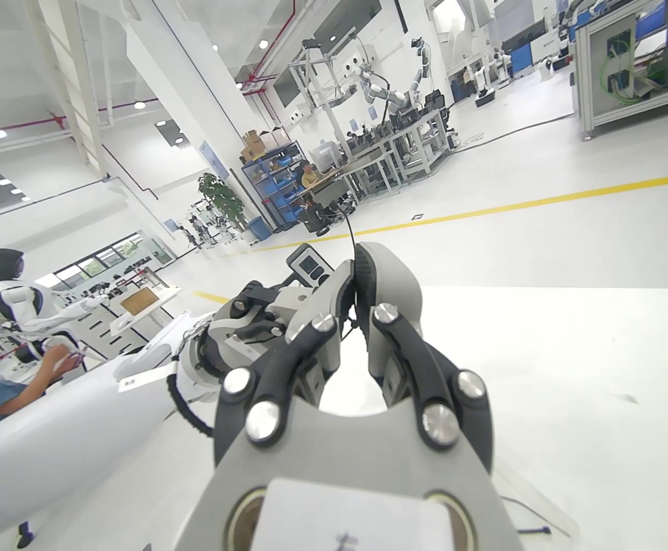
Q1. Of the spot at pixel (485, 374) and the spot at pixel (129, 107), which has the smaller depth?
A1. The spot at pixel (485, 374).

Q2. The spot at pixel (570, 134) and the spot at pixel (146, 191): which of them is farther from the lens?
A2. The spot at pixel (146, 191).

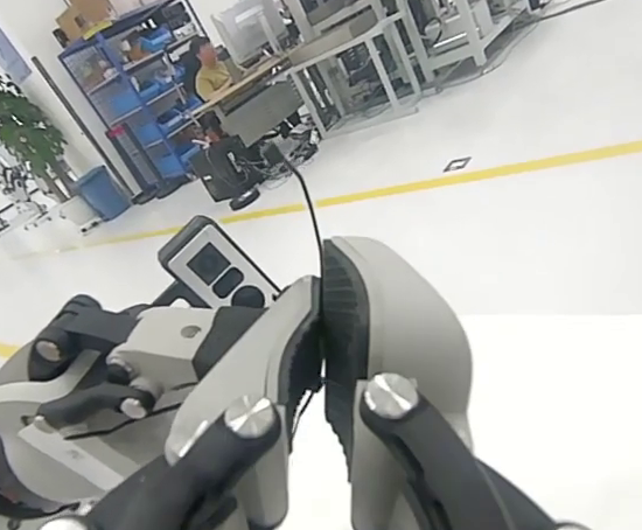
Q3. Of the spot at pixel (277, 478) and the spot at pixel (229, 47), which has the smaller depth?
A3. The spot at pixel (277, 478).

Q4. The spot at pixel (495, 12) and the spot at pixel (109, 7): which of them is farther from the lens?
A4. The spot at pixel (109, 7).

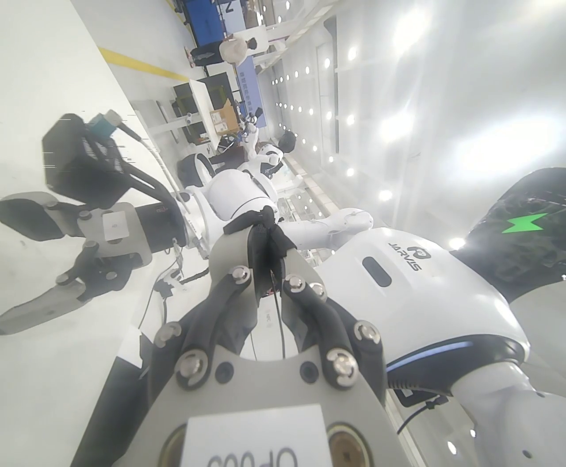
Q5. Of the spot at pixel (113, 26) and the spot at pixel (296, 97), which has the smaller depth?
A5. The spot at pixel (113, 26).

Q6. The spot at pixel (311, 333) and the spot at pixel (403, 246): which of them is farther from the lens?
A6. The spot at pixel (403, 246).

